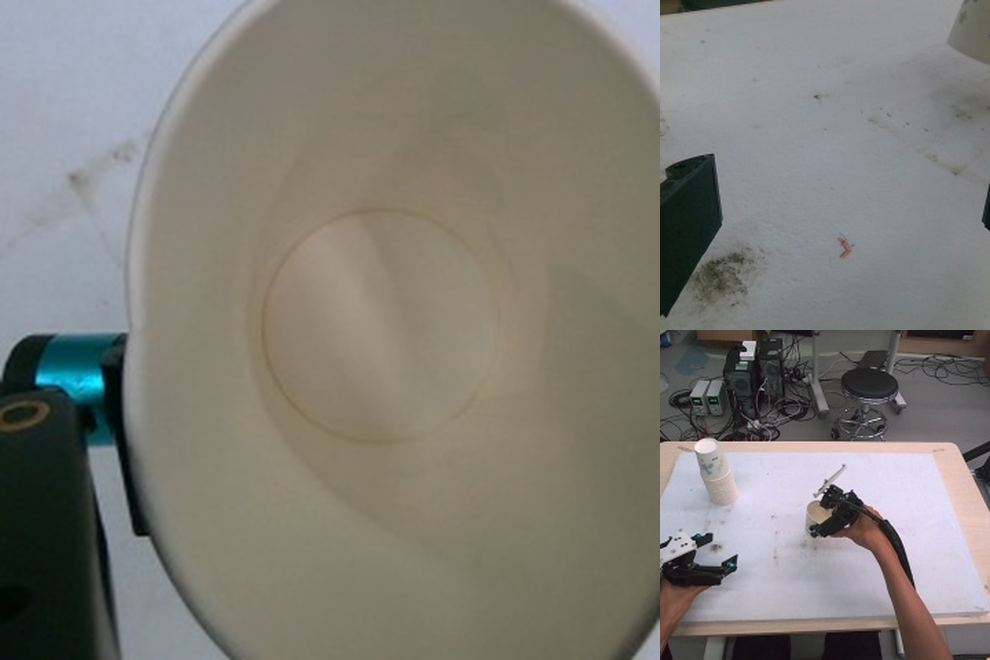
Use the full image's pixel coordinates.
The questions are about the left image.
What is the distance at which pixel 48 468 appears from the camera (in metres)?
0.059

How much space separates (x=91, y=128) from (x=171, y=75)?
3.1 centimetres

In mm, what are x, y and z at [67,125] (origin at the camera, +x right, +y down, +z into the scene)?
(-85, -66, 194)

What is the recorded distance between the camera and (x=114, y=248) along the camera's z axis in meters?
0.185

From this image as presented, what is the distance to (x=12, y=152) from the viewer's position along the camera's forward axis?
0.193m

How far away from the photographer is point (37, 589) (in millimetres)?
47

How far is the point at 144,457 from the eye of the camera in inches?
2.61

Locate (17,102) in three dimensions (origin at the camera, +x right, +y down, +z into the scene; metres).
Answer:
(-0.102, -0.074, 0.196)

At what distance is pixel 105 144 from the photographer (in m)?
0.192

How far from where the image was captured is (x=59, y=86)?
197 mm

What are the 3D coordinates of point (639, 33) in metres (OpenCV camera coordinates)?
(0.102, -0.097, 0.193)

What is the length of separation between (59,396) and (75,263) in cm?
12.7

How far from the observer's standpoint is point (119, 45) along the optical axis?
0.199m

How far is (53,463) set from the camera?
60 mm

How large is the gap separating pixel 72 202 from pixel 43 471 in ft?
0.493

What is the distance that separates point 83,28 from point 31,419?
7.14 inches
